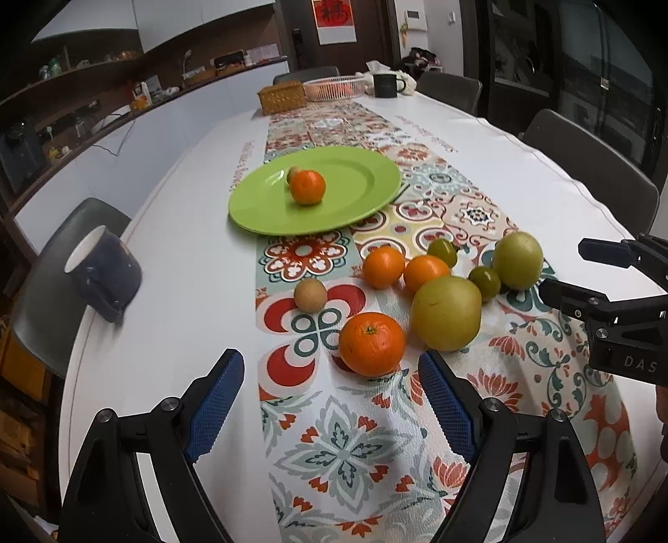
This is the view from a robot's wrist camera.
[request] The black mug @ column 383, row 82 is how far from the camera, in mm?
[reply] Its depth is about 685 mm.
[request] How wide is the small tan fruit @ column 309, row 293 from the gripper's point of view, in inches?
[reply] 1.0 in
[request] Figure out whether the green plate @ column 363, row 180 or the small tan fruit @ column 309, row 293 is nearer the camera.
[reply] Closer: the small tan fruit
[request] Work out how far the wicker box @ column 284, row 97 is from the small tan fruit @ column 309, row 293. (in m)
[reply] It comes to 0.841 m.
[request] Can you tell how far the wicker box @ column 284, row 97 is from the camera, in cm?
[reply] Looks like 70.3 cm.
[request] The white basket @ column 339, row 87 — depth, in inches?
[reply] It's 28.5 in away.
